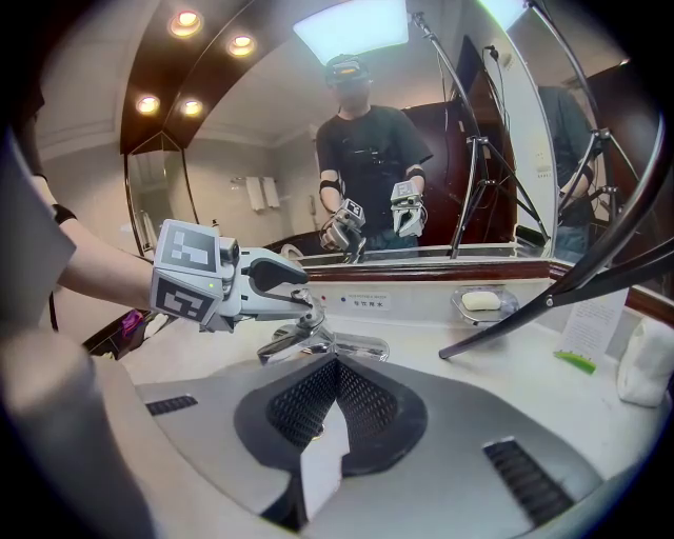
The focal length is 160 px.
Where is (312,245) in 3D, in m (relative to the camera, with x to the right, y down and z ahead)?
(-0.339, -0.325, 2.031)

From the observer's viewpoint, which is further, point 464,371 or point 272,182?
point 272,182

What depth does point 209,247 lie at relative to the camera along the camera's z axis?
13.3 centimetres

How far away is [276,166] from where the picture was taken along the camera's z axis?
67.05 inches

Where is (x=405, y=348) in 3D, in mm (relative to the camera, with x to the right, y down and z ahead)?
(119, 138, 253)

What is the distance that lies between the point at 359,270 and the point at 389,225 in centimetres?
57.8

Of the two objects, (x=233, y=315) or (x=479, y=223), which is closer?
(x=233, y=315)

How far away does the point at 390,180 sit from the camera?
697mm

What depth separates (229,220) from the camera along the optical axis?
1.282 meters

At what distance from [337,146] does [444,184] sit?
2.677ft

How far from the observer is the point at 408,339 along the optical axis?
0.891 feet

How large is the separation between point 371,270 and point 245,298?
0.717ft

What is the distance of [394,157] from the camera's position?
0.645 metres

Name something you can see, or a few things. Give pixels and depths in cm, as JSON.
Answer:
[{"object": "spout", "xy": [286, 344], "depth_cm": 21.2}]

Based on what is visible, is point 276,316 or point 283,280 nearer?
point 276,316

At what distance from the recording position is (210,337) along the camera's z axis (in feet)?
1.274

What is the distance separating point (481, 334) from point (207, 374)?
492mm

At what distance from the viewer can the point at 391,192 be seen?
2.354 ft
